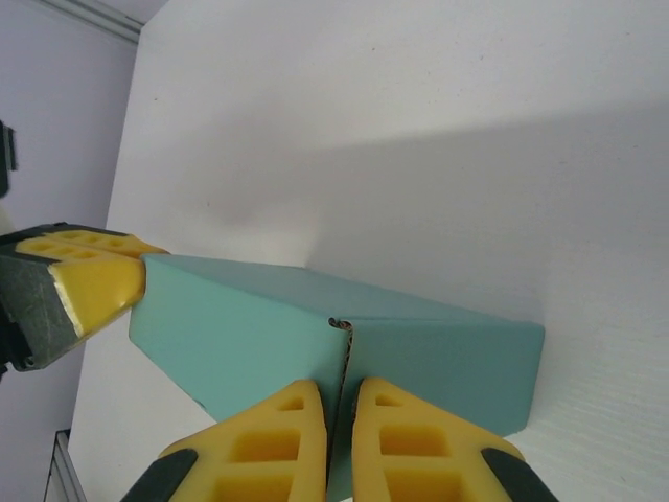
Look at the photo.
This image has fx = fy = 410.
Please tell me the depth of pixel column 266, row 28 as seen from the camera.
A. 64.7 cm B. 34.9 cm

B. 34.9 cm

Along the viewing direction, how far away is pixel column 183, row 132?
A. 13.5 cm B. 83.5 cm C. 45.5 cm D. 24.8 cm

C. 45.5 cm

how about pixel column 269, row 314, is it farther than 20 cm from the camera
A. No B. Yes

A. No

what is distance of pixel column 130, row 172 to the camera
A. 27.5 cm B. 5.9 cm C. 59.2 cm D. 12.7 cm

C. 59.2 cm

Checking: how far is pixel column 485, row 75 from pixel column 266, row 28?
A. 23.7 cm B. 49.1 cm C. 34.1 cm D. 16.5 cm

A. 23.7 cm

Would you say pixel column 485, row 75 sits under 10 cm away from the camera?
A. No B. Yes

A. No

